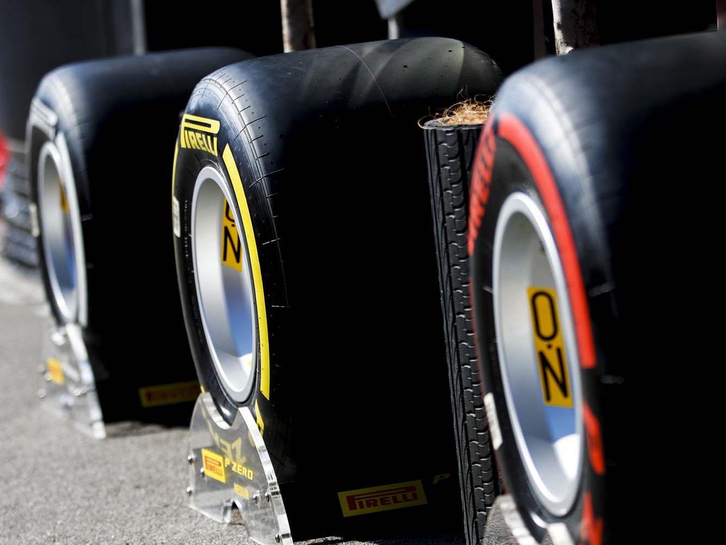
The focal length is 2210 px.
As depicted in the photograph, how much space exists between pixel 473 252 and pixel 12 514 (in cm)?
265

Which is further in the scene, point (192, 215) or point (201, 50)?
point (201, 50)

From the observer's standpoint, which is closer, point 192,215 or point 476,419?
point 476,419

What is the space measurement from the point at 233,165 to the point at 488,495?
1107 mm

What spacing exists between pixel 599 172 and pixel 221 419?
9.95ft

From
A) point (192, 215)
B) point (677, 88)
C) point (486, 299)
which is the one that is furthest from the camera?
point (192, 215)

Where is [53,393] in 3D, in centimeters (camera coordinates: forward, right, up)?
(859, -120, -47)

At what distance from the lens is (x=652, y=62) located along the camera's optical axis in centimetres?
352

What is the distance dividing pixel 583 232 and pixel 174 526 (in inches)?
121

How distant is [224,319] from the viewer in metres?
6.38

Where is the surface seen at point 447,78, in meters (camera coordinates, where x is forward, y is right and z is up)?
(5.48, 0.21, 0.48)

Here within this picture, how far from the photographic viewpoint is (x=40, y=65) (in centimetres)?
1376

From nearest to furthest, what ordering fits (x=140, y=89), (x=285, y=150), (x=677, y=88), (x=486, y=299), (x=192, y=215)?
(x=677, y=88) → (x=486, y=299) → (x=285, y=150) → (x=192, y=215) → (x=140, y=89)

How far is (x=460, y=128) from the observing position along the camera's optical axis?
14.9ft

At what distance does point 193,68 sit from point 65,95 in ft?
1.48

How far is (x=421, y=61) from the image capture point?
18.2 feet

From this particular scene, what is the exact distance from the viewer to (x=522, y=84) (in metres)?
3.75

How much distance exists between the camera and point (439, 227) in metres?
4.78

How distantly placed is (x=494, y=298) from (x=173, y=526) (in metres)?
2.26

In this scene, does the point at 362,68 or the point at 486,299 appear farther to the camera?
the point at 362,68

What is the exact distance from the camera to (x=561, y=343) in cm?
397

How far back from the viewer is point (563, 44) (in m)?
4.92

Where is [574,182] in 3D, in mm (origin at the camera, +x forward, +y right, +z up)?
(3362, 323, 136)
